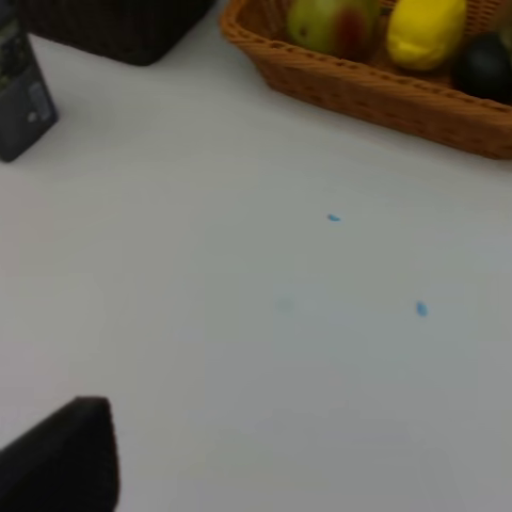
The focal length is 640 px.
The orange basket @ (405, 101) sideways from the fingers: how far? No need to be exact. 46 mm to the right or so.
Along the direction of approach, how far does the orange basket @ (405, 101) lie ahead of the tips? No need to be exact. The orange basket @ (405, 101) is 406 mm ahead.
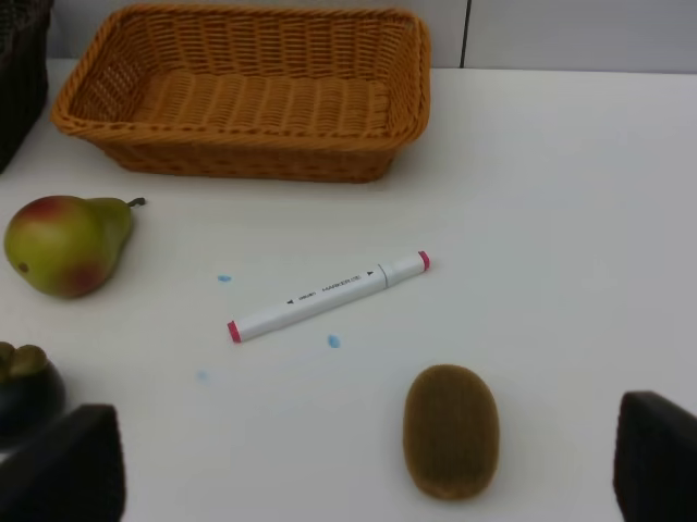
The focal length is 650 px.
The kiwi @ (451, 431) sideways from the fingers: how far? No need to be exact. 52 mm to the right or so.
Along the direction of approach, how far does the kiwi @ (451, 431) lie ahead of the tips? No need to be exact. The kiwi @ (451, 431) is 197 mm ahead.
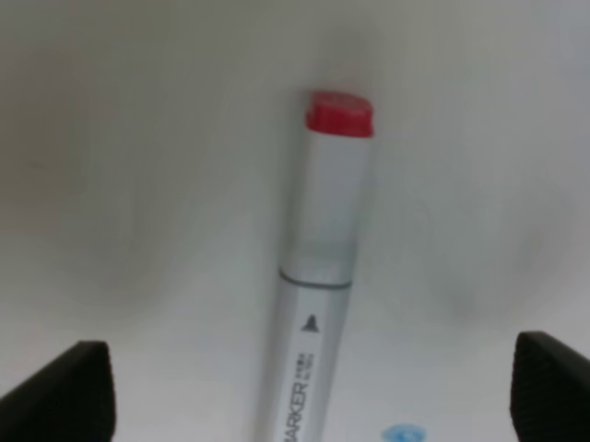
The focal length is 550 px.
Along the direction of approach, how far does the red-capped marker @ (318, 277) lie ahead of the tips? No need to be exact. The red-capped marker @ (318, 277) is 14 mm ahead.
